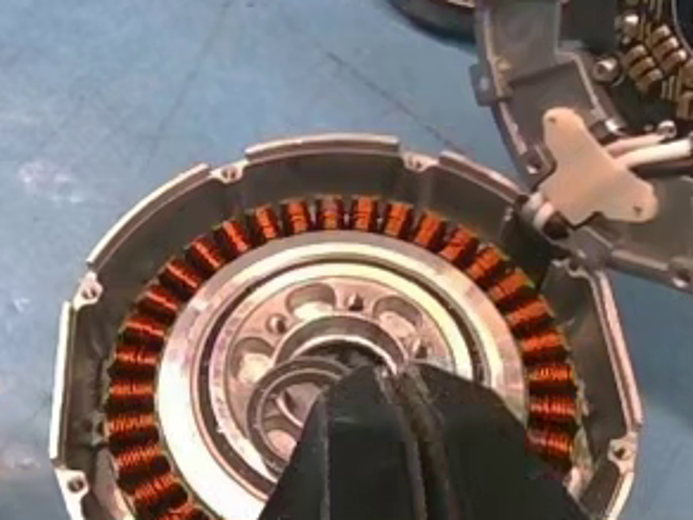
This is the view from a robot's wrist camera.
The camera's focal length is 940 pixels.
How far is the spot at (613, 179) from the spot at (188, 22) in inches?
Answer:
The estimated distance from the spot at (188, 22) to the spot at (613, 179) is 5.4 in.
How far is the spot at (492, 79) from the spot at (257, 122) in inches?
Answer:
The estimated distance from the spot at (257, 122) to the spot at (492, 79) is 3.1 in.
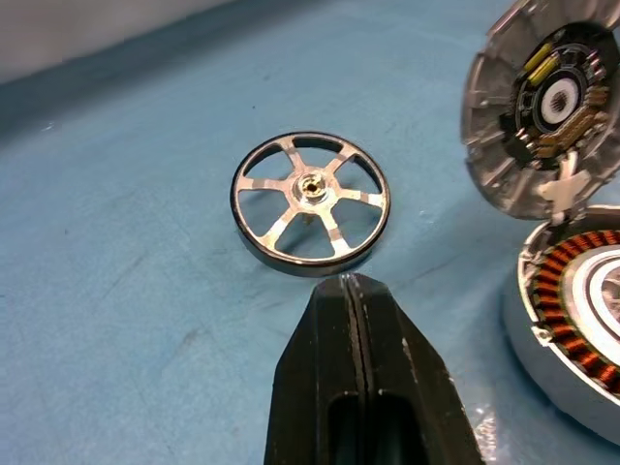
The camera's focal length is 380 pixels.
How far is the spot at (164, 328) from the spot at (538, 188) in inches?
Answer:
The estimated distance from the spot at (538, 188) to the spot at (164, 328) is 7.1 in.
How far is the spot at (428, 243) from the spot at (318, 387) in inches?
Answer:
The estimated distance from the spot at (318, 387) to the spot at (428, 243) is 6.0 in.
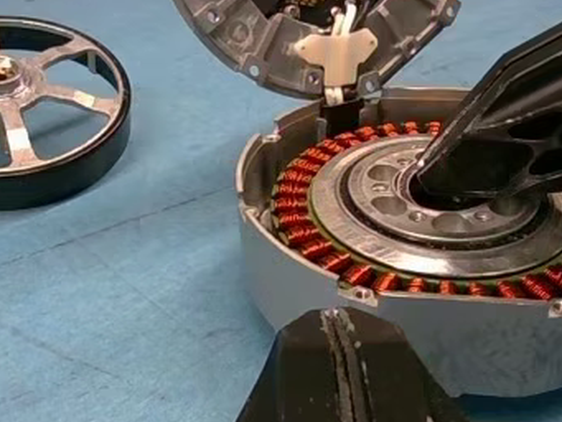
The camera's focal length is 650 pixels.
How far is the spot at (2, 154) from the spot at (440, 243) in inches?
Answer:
The estimated distance from the spot at (440, 243) to the spot at (2, 154) is 6.5 in.
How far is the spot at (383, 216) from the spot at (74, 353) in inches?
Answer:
The estimated distance from the spot at (74, 353) to the spot at (383, 216) is 3.1 in.
